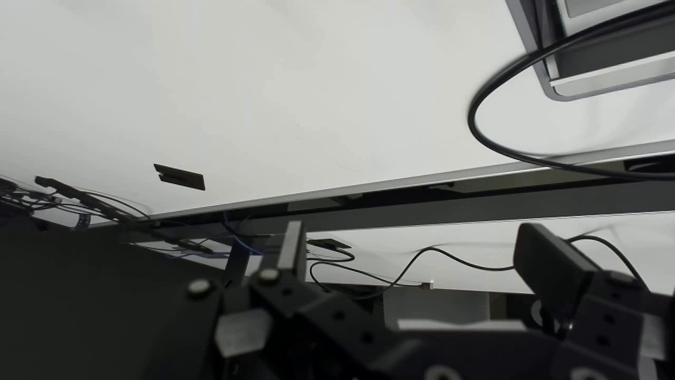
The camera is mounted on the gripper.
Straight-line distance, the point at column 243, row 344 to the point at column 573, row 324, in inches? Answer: 3.4
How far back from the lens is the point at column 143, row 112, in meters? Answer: 0.453
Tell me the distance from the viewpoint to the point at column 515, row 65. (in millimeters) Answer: 295
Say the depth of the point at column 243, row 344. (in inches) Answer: 4.4
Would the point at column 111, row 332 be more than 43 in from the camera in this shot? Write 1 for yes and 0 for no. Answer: 1
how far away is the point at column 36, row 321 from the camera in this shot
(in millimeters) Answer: 1322
